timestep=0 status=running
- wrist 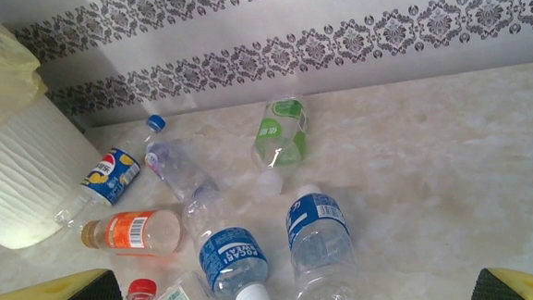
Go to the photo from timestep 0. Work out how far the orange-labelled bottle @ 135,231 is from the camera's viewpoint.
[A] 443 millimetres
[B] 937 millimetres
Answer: [A] 443 millimetres
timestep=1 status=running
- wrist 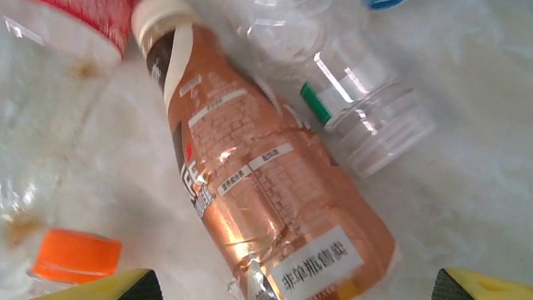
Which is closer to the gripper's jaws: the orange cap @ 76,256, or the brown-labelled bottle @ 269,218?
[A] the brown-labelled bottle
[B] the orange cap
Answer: [A] the brown-labelled bottle
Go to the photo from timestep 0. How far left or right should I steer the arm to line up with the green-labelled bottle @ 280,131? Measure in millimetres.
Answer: 19 millimetres to the left.
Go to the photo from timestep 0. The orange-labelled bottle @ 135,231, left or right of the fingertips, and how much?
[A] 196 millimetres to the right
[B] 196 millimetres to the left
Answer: [B] 196 millimetres to the left
